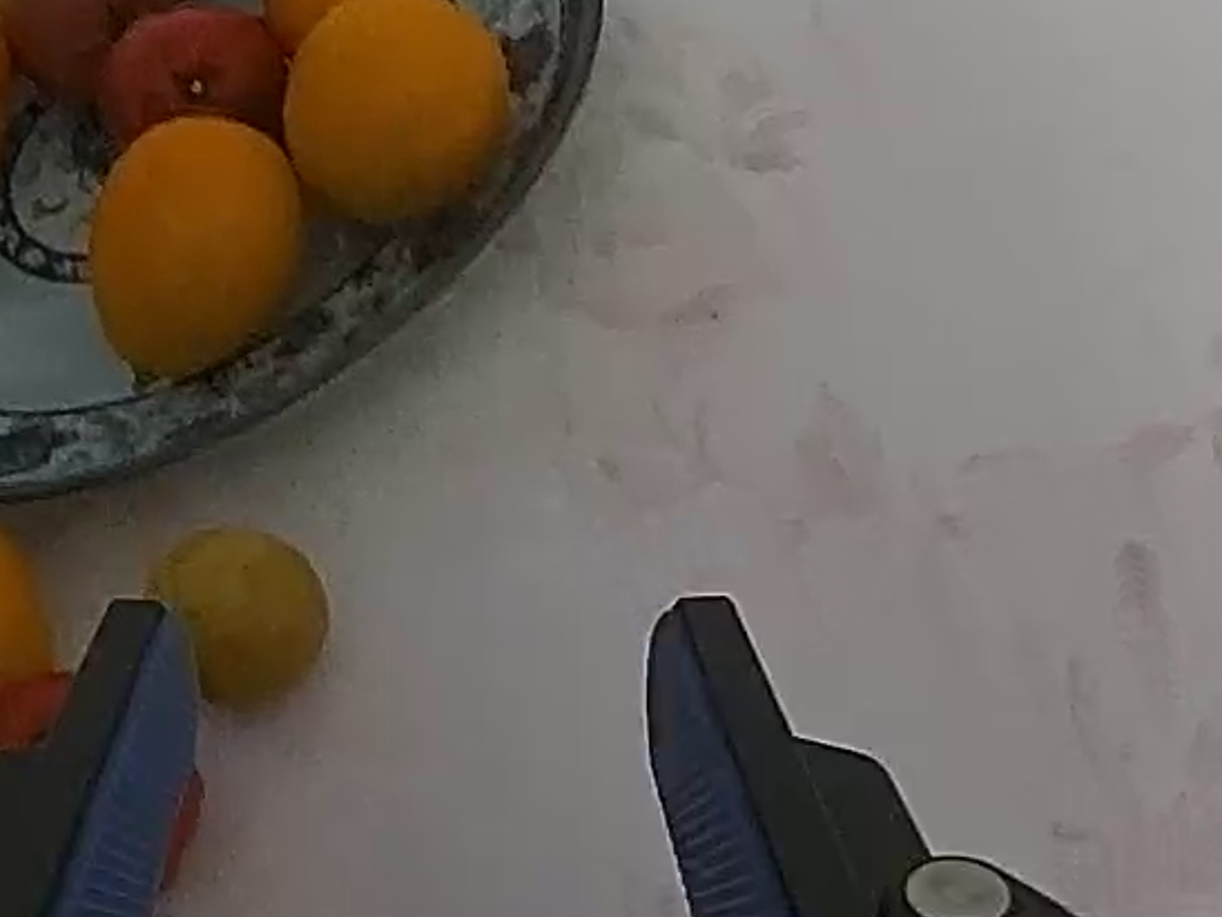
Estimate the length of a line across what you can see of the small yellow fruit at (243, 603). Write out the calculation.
Physical span ≈ 2.3 cm
Edge pixels: (204, 530), (289, 687)
Span in the image = sqrt((289 - 204)^2 + (687 - 530)^2) = 179 px
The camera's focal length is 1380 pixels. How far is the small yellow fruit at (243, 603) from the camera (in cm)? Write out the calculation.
Distance from the camera = focal length * physical span / span in the image = 1380 * 2.3 / 179 = 17.7 cm
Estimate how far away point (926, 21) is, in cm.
22.1
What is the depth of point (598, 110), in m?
0.230
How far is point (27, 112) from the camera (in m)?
0.267
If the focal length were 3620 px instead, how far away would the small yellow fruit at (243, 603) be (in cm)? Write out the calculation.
Distance from the camera = focal length * physical span / span in the image = 3620 * 2.3 / 179 = 46.5 cm
